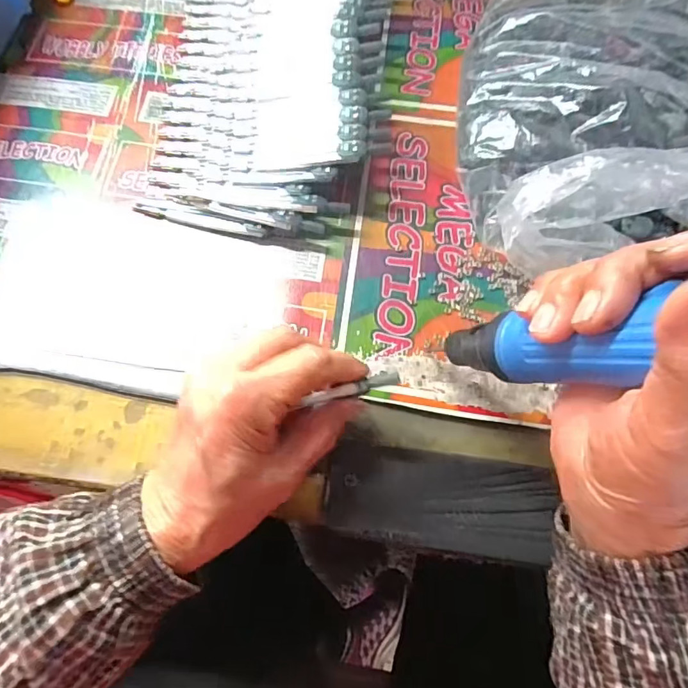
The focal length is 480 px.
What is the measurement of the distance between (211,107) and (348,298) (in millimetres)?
175

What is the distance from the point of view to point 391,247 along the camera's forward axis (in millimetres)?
332

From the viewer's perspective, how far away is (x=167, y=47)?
383 mm

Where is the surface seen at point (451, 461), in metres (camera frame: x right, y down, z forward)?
(0.057, 0.065, 0.272)

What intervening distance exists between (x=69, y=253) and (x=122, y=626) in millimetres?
234

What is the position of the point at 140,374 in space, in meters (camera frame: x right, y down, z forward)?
(-0.126, 0.019, 0.282)

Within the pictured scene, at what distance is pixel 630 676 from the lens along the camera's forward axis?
0.683ft

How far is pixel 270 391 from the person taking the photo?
0.191 m

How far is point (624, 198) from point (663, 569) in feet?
0.645

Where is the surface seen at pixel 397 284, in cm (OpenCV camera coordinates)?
(3.2, -3.8, 32.2)

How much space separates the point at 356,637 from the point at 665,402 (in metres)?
0.696

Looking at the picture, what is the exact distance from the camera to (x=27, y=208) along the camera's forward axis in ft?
1.036

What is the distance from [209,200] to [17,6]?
9.20 inches

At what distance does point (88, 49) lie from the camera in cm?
37.5

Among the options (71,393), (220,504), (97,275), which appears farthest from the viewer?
(97,275)

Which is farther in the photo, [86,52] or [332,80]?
[86,52]

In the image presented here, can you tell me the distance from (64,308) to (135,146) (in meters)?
0.134

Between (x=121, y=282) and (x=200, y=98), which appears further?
(x=200, y=98)

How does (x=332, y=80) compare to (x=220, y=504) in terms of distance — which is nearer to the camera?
(x=220, y=504)

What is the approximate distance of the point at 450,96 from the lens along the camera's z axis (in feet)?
1.252

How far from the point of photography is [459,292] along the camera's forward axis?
1.054 ft

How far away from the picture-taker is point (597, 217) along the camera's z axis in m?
0.291

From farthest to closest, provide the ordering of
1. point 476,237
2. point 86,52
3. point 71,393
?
point 86,52 → point 476,237 → point 71,393
